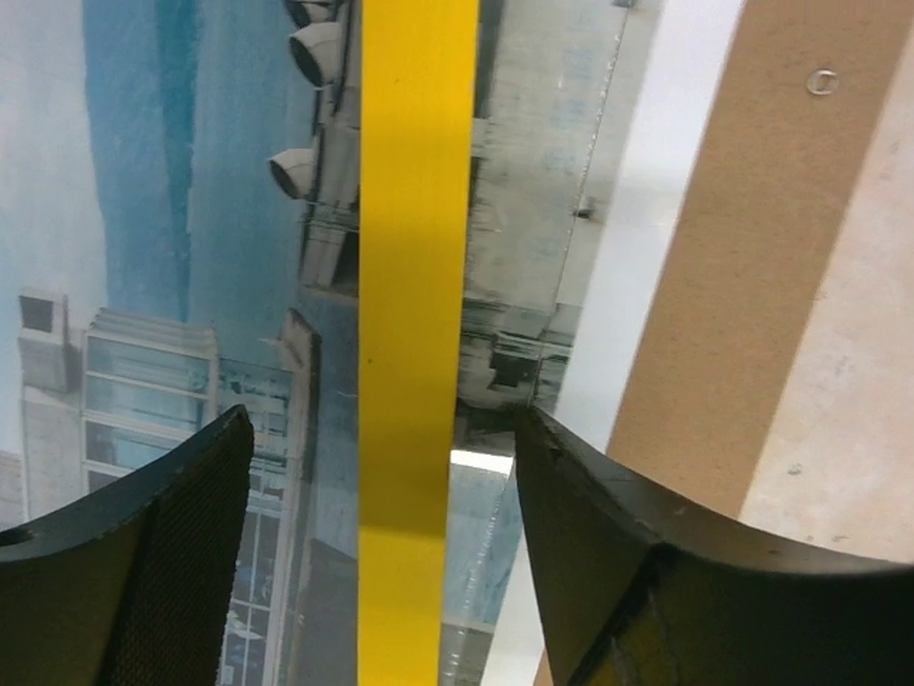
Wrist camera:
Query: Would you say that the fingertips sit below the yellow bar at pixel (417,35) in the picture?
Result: Yes.
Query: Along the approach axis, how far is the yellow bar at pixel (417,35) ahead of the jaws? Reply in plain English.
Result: Close to 2 cm.
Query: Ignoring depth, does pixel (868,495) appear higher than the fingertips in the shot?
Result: No.
